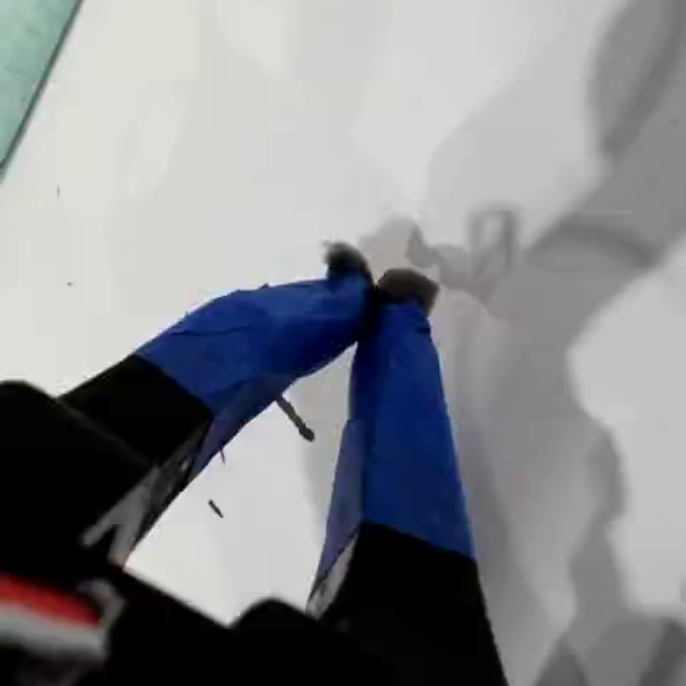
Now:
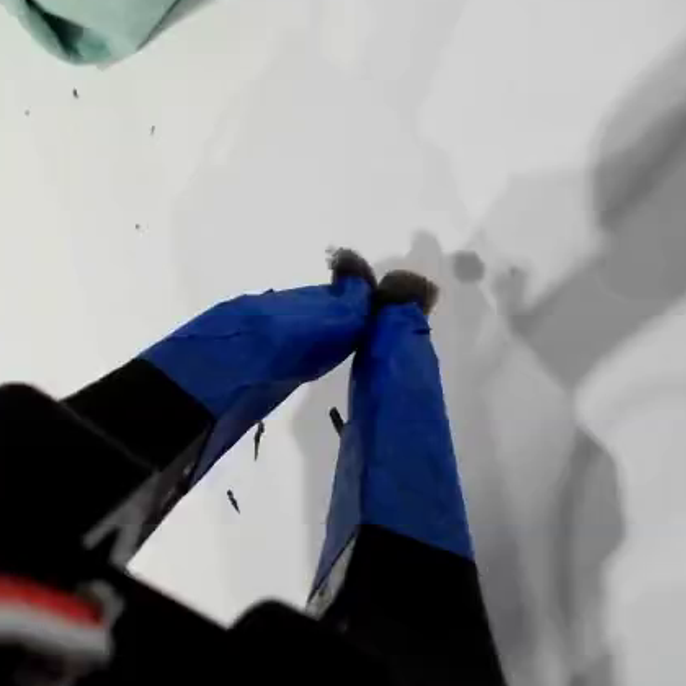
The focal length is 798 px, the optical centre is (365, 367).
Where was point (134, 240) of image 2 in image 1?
[68, 293]
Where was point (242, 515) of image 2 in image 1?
[222, 514]
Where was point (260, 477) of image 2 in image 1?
[227, 471]
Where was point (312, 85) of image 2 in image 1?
[164, 92]
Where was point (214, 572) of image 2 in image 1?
[215, 578]
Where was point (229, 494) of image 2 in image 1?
[206, 497]
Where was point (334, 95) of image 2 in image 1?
[182, 94]
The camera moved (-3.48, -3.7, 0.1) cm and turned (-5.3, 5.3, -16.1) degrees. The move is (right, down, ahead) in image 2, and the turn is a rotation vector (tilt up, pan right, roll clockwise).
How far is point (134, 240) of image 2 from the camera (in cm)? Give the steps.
In image 1: (68, 293)
Lens distortion: small
With the camera's turn undone = (68, 293) rotated by (5.3, -5.3, 16.1) degrees = (21, 119)
Parallax in y = 119 - 240 = -121 px
Pixels from centre = 119 - 367 = -248 px
Depth = (focal length · move down - pixels from centre · move ahead) / parallax = (798 · (-3.7) - (-248) · 0.1) / (-121) = (-2952.6 - (-24.8)) / (-121) = -2927.8 / (-121) = 24.2 cm
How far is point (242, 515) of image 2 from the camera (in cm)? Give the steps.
In image 1: (222, 514)
Lens distortion: small
With the camera's turn undone = (222, 514) rotated by (5.3, -5.3, 16.1) degrees = (121, 386)
Parallax in y = 386 - 515 = -129 px
Pixels from centre = 386 - 367 = 19 px
Depth = (focal length · move down - pixels from centre · move ahead) / parallax = (798 · (-3.7) - 19 · 0.1) / (-129) = (-2952.6 - 1.9) / (-129) = -2954.5 / (-129) = 22.9 cm
